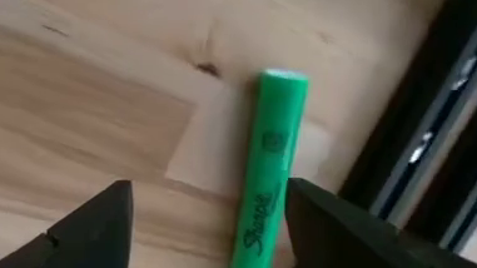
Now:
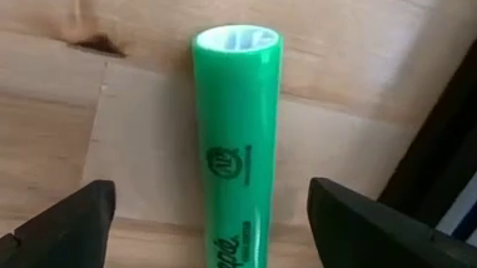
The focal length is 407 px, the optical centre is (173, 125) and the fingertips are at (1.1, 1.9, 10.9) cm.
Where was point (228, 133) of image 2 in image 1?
[278, 124]
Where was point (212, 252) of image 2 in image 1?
[249, 206]
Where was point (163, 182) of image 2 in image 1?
[221, 163]
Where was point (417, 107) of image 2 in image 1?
[362, 134]
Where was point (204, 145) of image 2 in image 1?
[260, 132]
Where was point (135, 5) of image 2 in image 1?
[233, 50]
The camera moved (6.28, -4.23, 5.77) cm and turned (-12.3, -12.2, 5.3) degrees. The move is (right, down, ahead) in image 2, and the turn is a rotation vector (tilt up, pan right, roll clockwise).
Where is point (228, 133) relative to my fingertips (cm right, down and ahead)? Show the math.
Match in image 1: (278, 124)
Lens distortion: small
Without the rotation = (278, 124) rotated by (12.3, 12.2, -5.3) degrees = (377, 16)
Parallax in x = 377 - 228 = 149 px
Pixels from centre = 377 - 173 = 204 px
Depth = (focal length * move right - pixels from centre * move ahead) / parallax = (407 * 6.28 - 204 * 5.77) / 149 = (2555.96 - 1177.08) / 149 = 1378.88 / 149 = 9.3 cm
Right of the camera = (x - centre x) * depth / focal length = (228 - 173) * 9.3 / 407 = 1.3 cm
Down from the camera = (y - centre y) * depth / focal length = (133 - 125) * 9.3 / 407 = 0.2 cm
Offset = (right, down, depth) - fingertips = (1.3, 0.2, 9.3) - (1.1, 1.9, 10.9) = (0.2, -1.7, -1.6) cm
Is that point where the fingertips would close? no
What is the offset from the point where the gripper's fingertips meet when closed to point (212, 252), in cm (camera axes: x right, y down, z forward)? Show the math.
Match in image 1: (249, 206)
Lens distortion: small
Without the rotation = (249, 206) rotated by (12.3, 12.2, -5.3) degrees = (345, 108)
Parallax in y = 108 - 252 = -144 px
Pixels from centre = 108 - 125 = -17 px
Depth = (focal length * move down - pixels from centre * move ahead) / parallax = (407 * (-4.23) - (-17) * 5.77) / (-144) = (-1721.61 - (-98.09)) / (-144) = -1623.52 / (-144) = 11.3 cm
Right of the camera = (x - centre x) * depth / focal length = (212 - 173) * 11.3 / 407 = 1.1 cm
Down from the camera = (y - centre y) * depth / focal length = (252 - 125) * 11.3 / 407 = 3.5 cm
Offset = (right, down, depth) - fingertips = (1.1, 3.5, 11.3) - (1.1, 1.9, 10.9) = (0.0, 1.6, 0.4) cm
Is that point where the fingertips would close? maybe
